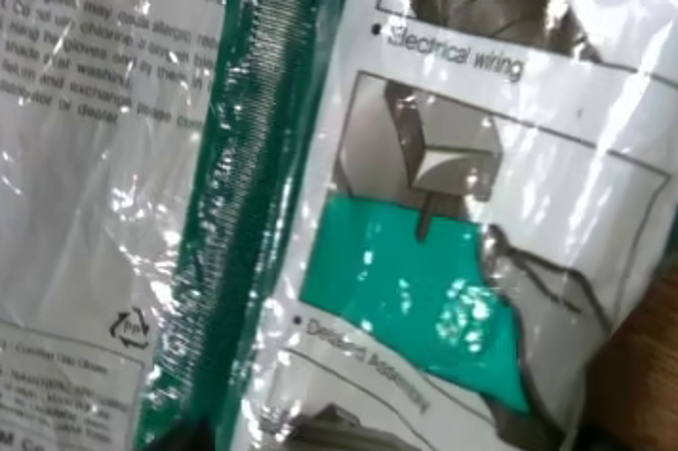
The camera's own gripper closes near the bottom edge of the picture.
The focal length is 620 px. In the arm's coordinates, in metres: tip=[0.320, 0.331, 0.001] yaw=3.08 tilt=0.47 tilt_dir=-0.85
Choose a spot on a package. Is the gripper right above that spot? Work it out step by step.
Package: at (456, 265)
Spot straight below the gripper: (390, 449)
Gap right in the picture ≈ 0.012 m
Gap up in the picture ≈ 0.031 m
Picture right, in the arm's axes = (cos(yaw), sin(yaw)) = (cos(3.08), sin(3.08)) = (-0.998, 0.062)
Picture up, in the arm's axes = (-sin(yaw), cos(yaw)) = (-0.062, -0.998)
Move = gap right × picture right + gap up × picture up = 0.012 × (-0.998, 0.062) + 0.031 × (-0.062, -0.998) = (-0.014, -0.030) m
New position = tip + move = (0.320, 0.331) + (-0.014, -0.030) = (0.306, 0.301) m
Distance to move = √((-0.014)² + (-0.030)²) = 0.033 m
Lined up (within 0.02 m)? 0.033 ≥ 0.02, so no
